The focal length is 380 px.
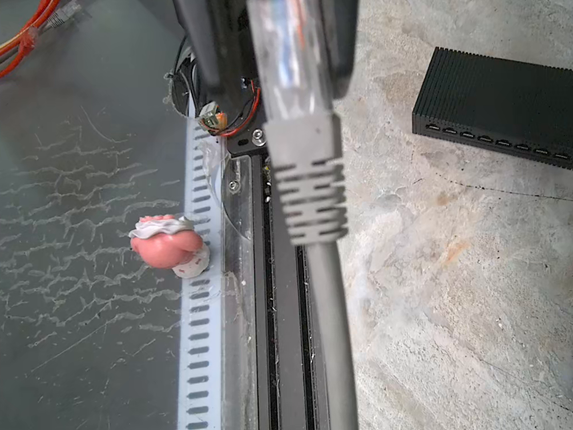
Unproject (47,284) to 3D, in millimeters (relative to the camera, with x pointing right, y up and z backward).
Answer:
(-230, -66, -417)

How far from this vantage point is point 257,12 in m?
0.070

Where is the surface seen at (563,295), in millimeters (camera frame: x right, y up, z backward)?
(201, -54, -249)

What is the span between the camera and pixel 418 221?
0.307 metres

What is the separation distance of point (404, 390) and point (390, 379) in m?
0.013

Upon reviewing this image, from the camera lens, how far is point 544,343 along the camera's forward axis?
244 millimetres

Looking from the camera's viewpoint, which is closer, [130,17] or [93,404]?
[93,404]

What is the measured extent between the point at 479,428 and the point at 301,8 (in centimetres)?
27.7

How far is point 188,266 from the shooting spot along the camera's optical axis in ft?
1.145

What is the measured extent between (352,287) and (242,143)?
17.3cm

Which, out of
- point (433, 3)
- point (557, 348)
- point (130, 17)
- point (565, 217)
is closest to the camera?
point (557, 348)

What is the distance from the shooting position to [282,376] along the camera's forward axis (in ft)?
0.997

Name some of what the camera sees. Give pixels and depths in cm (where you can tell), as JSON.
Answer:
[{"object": "grey network cable", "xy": [330, 319]}, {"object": "small black switch", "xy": [511, 107], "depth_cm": 28.5}, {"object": "pink toy", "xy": [168, 249], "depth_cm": 31.8}]

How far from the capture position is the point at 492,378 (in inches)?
9.80

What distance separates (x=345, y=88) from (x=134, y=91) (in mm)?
446

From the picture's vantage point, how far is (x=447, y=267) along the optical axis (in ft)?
0.938

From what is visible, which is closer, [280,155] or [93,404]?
[280,155]

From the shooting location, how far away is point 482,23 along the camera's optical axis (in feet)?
1.146
